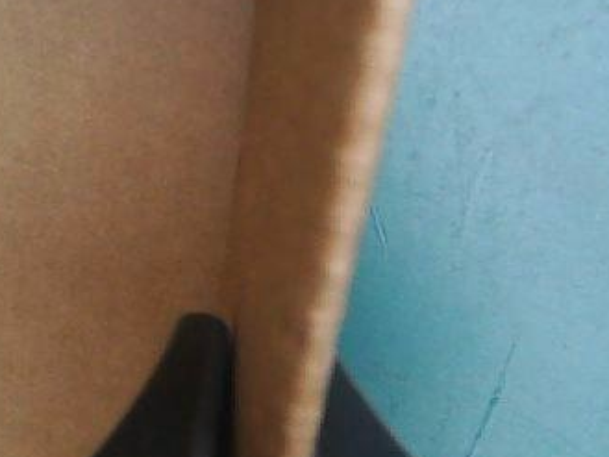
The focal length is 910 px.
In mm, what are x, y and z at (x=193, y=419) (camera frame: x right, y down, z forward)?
(-11, 19, 93)

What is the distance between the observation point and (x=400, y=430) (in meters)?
0.26

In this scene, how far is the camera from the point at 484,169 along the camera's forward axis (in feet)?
0.86

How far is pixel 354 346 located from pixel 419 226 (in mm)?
39

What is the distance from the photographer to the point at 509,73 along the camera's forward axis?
0.26 meters

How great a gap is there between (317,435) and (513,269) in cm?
18.0

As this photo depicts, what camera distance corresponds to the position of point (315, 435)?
0.299 feet

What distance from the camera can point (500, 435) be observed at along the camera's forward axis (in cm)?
26.1

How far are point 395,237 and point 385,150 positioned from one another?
25 millimetres

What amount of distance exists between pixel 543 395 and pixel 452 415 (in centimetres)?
2.5

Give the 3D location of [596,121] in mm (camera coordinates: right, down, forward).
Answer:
(82, -30, 262)

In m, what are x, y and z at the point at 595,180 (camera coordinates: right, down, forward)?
(0.081, -0.014, 0.262)

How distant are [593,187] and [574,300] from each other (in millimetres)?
32

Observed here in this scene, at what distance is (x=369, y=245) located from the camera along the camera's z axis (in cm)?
26.4

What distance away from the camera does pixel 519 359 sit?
262 millimetres

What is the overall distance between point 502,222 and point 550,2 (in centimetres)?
6.5

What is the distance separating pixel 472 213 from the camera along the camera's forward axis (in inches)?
10.34

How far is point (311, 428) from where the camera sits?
9.2 cm
